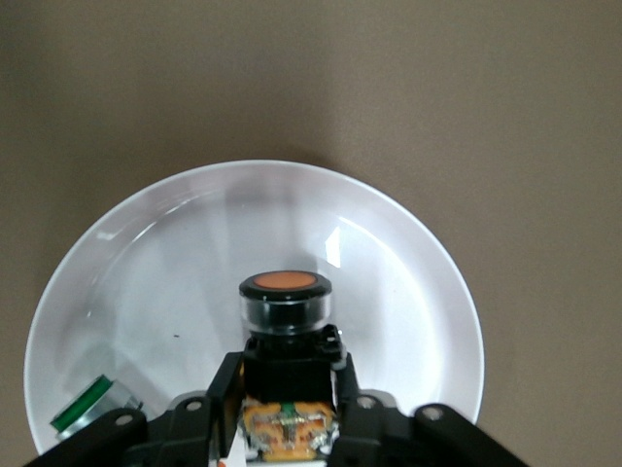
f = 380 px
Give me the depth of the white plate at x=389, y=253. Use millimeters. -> The range from the camera to the white plate at x=389, y=253 is 162 millimeters.
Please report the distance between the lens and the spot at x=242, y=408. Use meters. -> The spot at x=242, y=408 lies at roughly 0.142 meters from the camera.
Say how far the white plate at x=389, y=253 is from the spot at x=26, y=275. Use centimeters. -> The direct distance between the white plate at x=389, y=253 and the spot at x=26, y=275 works out to 15.4 centimeters.
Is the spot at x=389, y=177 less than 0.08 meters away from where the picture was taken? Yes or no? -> no
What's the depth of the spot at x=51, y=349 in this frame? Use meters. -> Looking through the camera, the spot at x=51, y=349 is about 0.148 meters away.
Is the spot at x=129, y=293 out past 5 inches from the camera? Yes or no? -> yes
